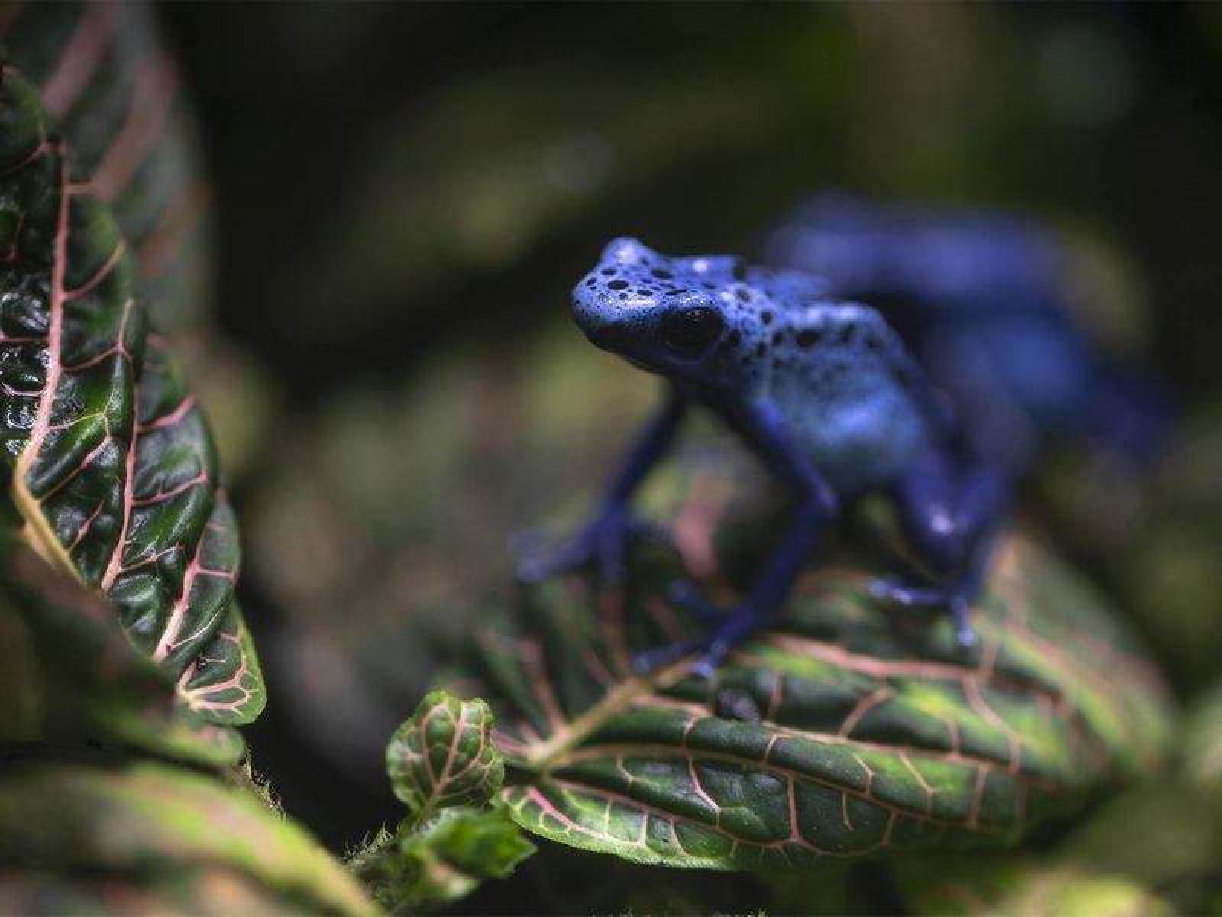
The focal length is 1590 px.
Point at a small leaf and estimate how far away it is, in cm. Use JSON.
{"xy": [813, 717], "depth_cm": 10.5}
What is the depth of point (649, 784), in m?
0.101
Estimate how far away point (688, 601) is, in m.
0.112
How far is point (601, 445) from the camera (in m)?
0.150
